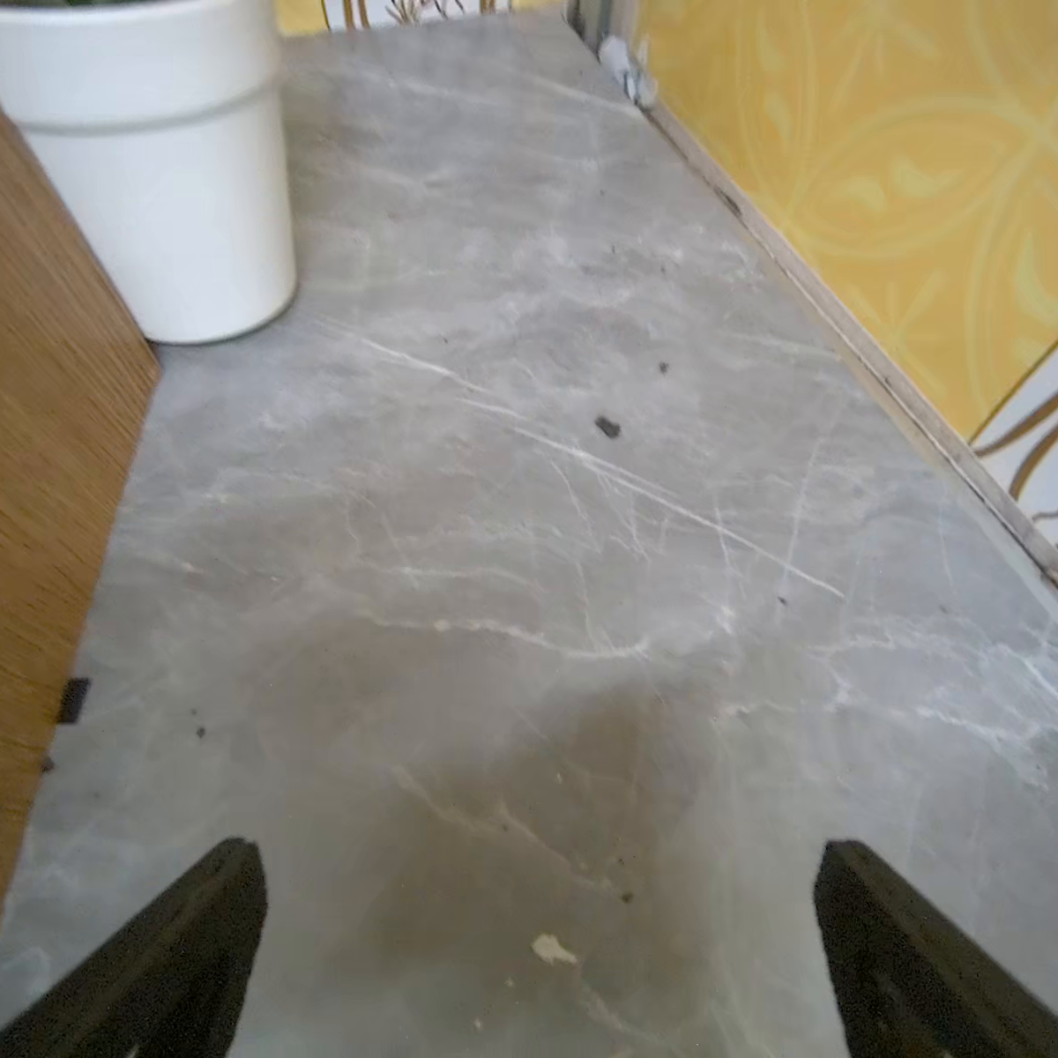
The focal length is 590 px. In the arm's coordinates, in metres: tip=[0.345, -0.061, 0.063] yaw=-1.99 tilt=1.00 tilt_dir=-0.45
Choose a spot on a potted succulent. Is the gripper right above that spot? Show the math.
Potted succulent: pixel (132, 90)
Where the gripper would land: (518, 884)
Gap right in the picture ≈ -0.103 m
Gap up in the picture ≈ 0.158 m
Picture right, in the arm's axes = (cos(yaw), sin(yaw)) = (cos(-1.99), sin(-1.99)) = (-0.407, -0.913)
Picture up, in the arm's axes = (-sin(yaw), cos(yaw)) = (0.913, -0.407)
Move = gap right × picture right + gap up × picture up = -0.103 × (-0.407, -0.913) + 0.158 × (0.913, -0.407) = (0.186, 0.030) m
Target = tip + move = (0.345, -0.061) + (0.186, 0.030) = (0.531, -0.031) m
Distance to move = √(0.186² + 0.030²) = 0.188 m
Lined up (within 0.02 m)? 0.188 ≥ 0.02, so no
